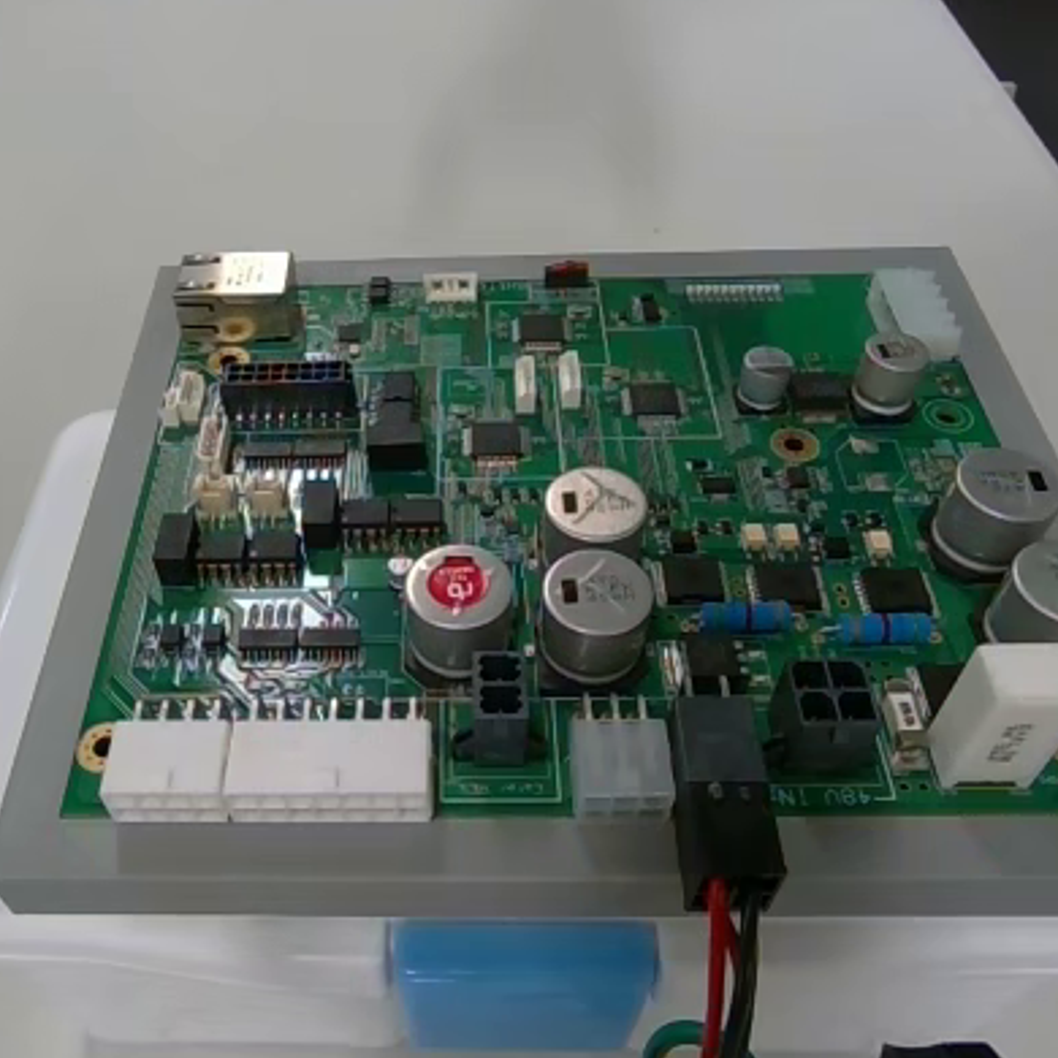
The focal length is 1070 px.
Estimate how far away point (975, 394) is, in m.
0.219
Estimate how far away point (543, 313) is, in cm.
24.3
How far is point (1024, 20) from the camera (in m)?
2.004
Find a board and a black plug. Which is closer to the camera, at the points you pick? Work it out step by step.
Board: pixel (462, 370), depth ~ 23.2 cm
Black plug: pixel (722, 796), depth ~ 15.0 cm
Compare the depths: 15.0 < 23.2
Closer: black plug
